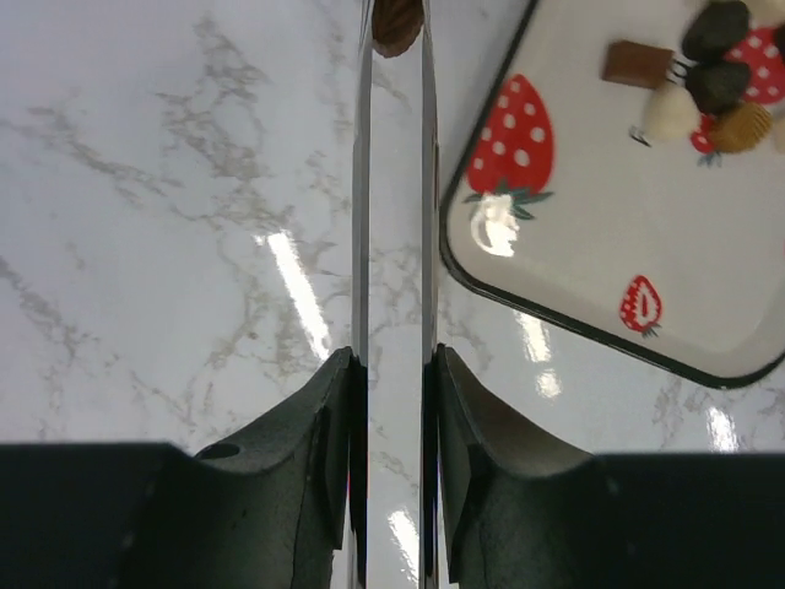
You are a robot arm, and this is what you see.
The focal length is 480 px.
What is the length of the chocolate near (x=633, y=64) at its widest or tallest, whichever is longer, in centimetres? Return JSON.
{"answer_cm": 3.7}

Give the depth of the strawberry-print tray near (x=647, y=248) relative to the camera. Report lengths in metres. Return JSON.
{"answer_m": 0.317}

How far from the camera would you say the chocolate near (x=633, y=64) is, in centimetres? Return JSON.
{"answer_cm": 27.4}

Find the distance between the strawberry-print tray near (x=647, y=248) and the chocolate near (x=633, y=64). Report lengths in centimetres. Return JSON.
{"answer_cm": 11.4}

